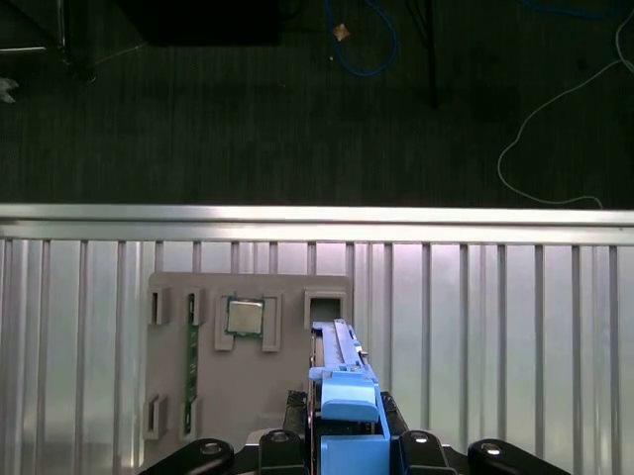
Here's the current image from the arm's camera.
the chip at x=246, y=318 / the memory stick at x=194, y=346 distance: 0.2 ft
the spot at pixel x=113, y=45–the spot at pixel x=189, y=189 distance: 1.7 ft
depth to the chip at x=246, y=318: 1.3 ft
the spot at pixel x=189, y=189 camera range: 4.0 ft
which nearer the spot at pixel x=216, y=200 vs the memory stick at x=194, y=346: The memory stick at x=194, y=346
depth of the spot at pixel x=93, y=74: 4.0 ft
the spot at pixel x=576, y=203 distance from viewpoint: 4.1 ft
estimated depth of the spot at pixel x=333, y=76: 4.1 ft
